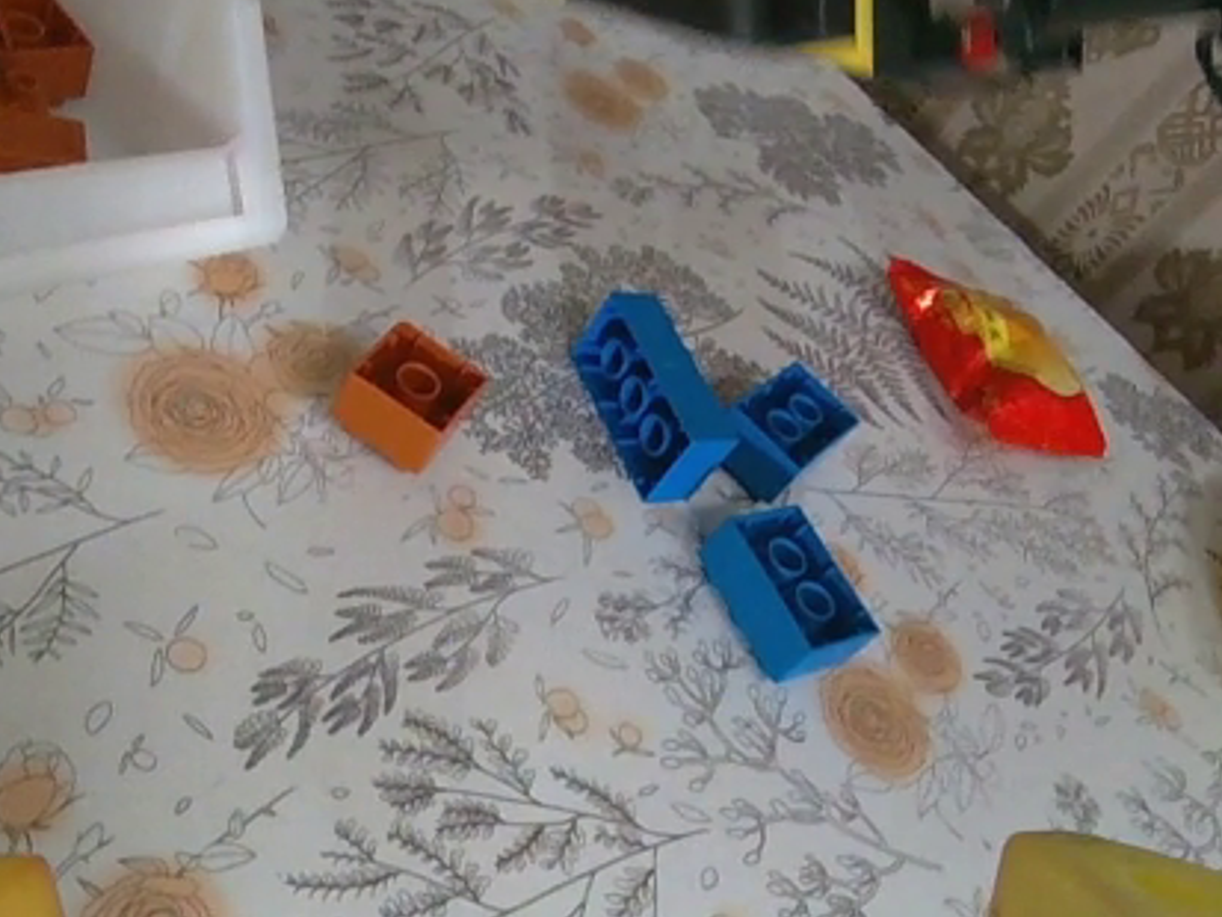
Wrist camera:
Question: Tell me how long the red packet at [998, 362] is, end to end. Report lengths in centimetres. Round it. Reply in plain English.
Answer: The longest measurement of the red packet at [998, 362] is around 11 cm.

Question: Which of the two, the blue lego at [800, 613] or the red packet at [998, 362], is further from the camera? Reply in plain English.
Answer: Of the two, the blue lego at [800, 613] and the red packet at [998, 362], the farther is the red packet.

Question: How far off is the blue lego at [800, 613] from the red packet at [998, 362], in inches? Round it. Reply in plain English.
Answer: In the real scene, the red packet at [998, 362] and the blue lego at [800, 613] are separated by 8 in, point to point.

